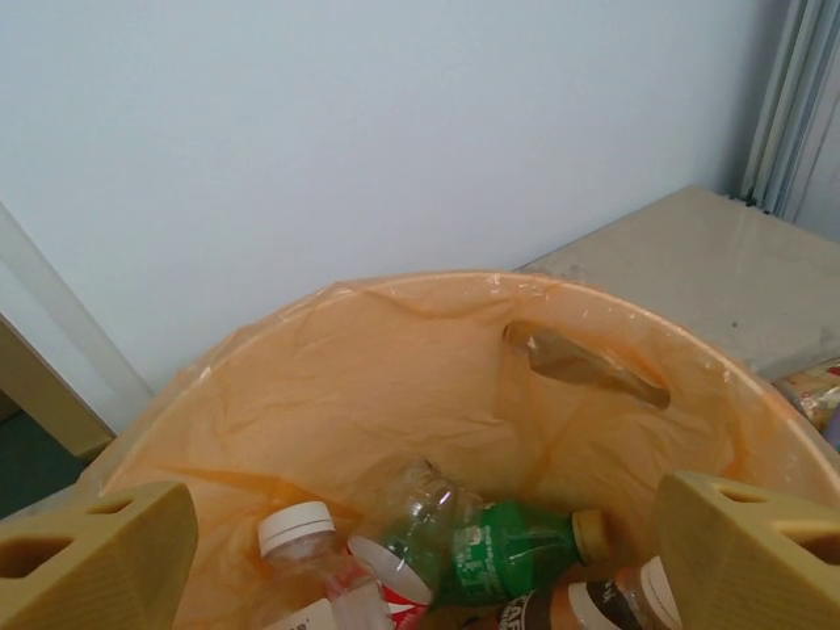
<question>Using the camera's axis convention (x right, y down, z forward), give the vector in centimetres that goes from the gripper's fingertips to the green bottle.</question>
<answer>6.4, 11.1, 21.9</answer>
